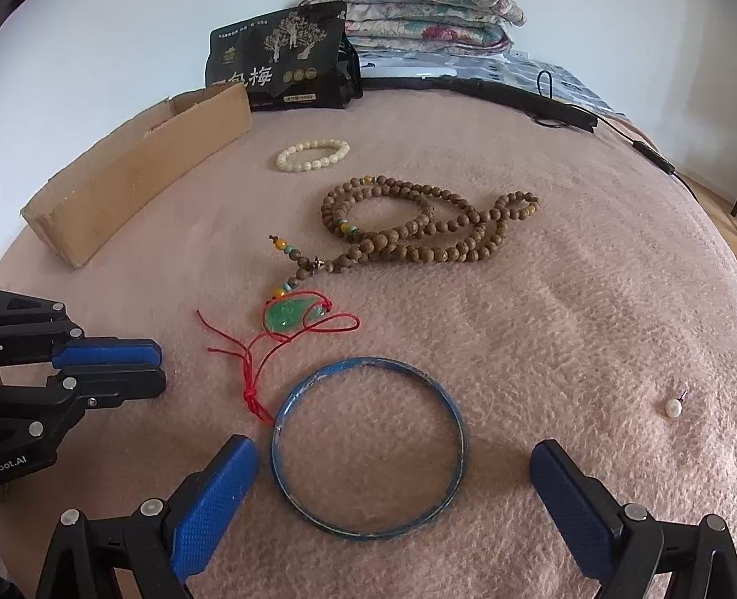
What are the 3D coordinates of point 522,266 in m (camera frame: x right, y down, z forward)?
(0.080, -0.019, 0.163)

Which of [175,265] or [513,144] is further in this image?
[513,144]

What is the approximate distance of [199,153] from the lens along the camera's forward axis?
0.958 feet

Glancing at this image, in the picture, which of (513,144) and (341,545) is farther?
(513,144)

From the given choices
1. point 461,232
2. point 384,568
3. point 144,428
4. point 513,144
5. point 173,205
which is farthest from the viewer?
point 513,144

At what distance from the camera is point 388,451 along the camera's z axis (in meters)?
0.108

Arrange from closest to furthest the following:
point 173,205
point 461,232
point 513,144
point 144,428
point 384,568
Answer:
point 384,568 < point 144,428 < point 461,232 < point 173,205 < point 513,144

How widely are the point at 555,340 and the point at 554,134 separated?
0.305 m

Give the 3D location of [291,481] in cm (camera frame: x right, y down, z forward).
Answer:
(-2.8, 6.2, 10.3)

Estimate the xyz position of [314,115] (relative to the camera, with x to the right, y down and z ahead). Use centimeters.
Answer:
(-6.7, -22.2, 35.7)

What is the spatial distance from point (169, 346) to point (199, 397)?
38 mm

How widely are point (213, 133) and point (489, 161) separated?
0.270 m

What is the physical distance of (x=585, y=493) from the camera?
63 mm

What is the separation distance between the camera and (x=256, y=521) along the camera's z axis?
0.093m

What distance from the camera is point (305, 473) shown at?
0.104 meters

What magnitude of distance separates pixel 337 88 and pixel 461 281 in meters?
0.332

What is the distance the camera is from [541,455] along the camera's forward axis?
9.0 centimetres

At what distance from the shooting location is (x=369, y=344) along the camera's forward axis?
0.455 feet

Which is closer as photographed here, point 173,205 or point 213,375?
point 213,375

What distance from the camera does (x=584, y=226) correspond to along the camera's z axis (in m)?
0.186

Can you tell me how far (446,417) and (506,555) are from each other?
2.19 inches

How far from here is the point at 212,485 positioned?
2.96 inches

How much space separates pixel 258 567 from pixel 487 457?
0.295 ft
